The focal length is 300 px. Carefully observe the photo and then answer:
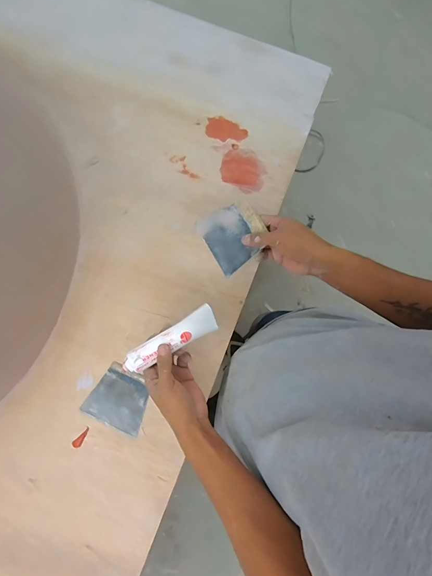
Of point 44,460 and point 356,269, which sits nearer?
point 356,269

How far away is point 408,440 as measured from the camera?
0.656ft

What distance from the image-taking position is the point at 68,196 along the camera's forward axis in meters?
0.605

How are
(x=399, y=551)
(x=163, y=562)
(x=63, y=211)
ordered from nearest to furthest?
(x=399, y=551), (x=63, y=211), (x=163, y=562)

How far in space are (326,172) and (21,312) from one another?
1486 mm

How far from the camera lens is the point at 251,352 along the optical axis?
0.495 meters

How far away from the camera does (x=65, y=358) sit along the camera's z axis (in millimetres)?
558

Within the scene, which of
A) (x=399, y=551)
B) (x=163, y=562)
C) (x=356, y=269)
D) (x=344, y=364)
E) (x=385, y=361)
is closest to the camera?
(x=399, y=551)

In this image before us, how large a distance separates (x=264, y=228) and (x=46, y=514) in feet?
1.973

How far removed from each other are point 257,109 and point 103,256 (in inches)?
17.75

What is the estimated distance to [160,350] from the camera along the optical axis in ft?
1.439

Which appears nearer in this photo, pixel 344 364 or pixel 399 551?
pixel 399 551

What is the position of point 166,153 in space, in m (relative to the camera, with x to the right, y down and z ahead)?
(-0.103, -0.281, 0.627)

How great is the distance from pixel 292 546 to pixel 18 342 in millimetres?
507

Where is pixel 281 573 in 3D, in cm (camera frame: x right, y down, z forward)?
(6.9, 29.8, 31.5)

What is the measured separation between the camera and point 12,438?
0.528 metres

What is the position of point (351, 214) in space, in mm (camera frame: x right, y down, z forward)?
(706, -385, 1565)

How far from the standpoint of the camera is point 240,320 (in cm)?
141.9

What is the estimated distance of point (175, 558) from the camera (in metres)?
1.252

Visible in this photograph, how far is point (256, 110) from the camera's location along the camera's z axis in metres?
0.645

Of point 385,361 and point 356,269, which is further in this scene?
point 356,269

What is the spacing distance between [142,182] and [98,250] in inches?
6.44

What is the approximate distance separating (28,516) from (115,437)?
184 millimetres
